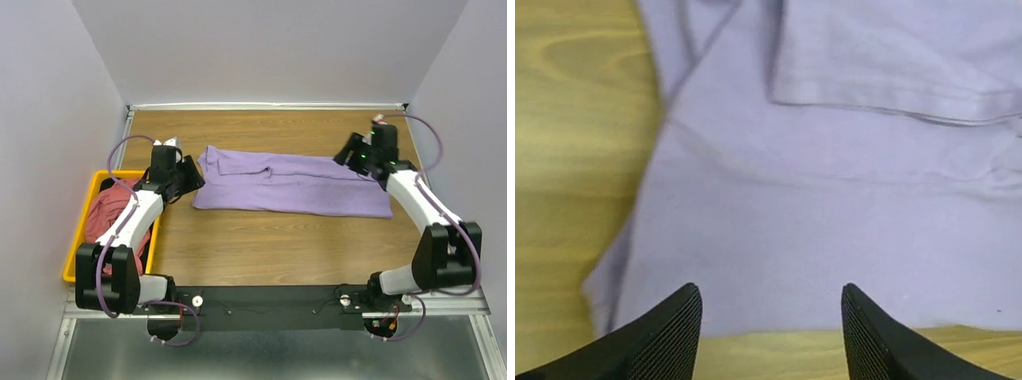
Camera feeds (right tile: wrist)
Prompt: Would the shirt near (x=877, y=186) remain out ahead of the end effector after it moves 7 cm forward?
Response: Yes.

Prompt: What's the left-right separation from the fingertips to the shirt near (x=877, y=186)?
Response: 2.5 in to the right.

